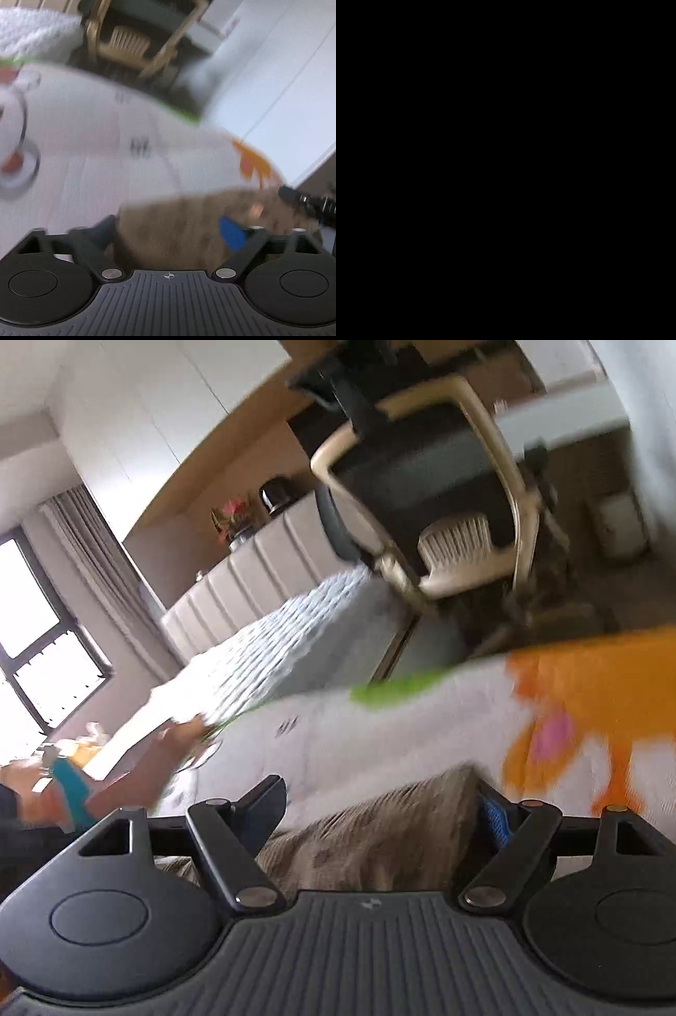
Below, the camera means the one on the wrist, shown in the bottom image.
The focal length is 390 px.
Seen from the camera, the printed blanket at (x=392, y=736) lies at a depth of 31.1 centimetres.
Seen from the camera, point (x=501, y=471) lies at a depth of 76.0 centimetres.
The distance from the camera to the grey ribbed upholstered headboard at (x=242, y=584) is 167.5 centimetres.
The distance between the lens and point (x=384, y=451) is 82.1 centimetres.
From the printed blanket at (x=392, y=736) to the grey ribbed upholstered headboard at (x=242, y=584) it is 152.0 centimetres.
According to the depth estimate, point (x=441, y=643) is 122.4 centimetres from the camera.
